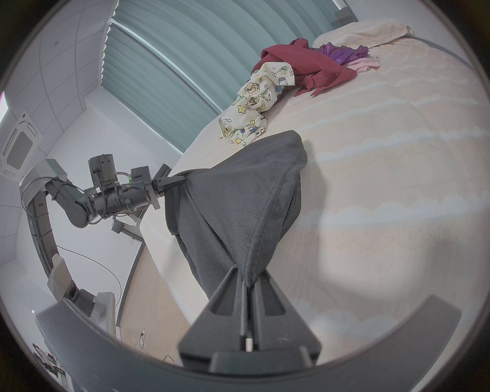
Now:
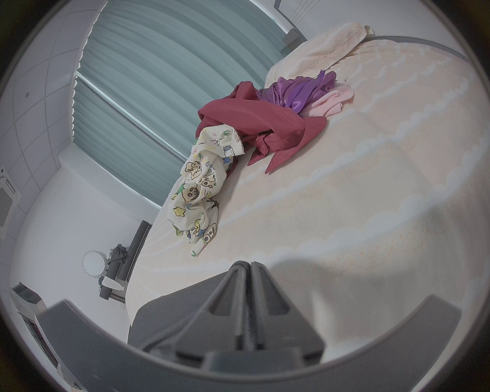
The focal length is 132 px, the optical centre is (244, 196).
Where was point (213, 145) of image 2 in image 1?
[271, 75]
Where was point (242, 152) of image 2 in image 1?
[293, 84]
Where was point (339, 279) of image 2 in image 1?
[356, 123]
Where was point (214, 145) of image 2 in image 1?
[272, 75]
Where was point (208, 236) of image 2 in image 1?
[260, 131]
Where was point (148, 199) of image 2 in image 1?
[171, 144]
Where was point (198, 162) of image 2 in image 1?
[257, 84]
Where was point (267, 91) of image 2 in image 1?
[317, 49]
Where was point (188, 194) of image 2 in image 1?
[249, 101]
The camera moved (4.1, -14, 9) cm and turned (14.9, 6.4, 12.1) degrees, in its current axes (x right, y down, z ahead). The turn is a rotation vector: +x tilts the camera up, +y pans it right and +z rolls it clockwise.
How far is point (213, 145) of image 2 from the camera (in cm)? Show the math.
Match in image 1: (271, 75)
Lens distortion: too large to triangulate
Estimated depth ≈ 25.6 cm
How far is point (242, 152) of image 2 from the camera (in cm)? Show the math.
Match in image 1: (293, 84)
Lens distortion: too large to triangulate
Estimated depth ≈ 24.5 cm
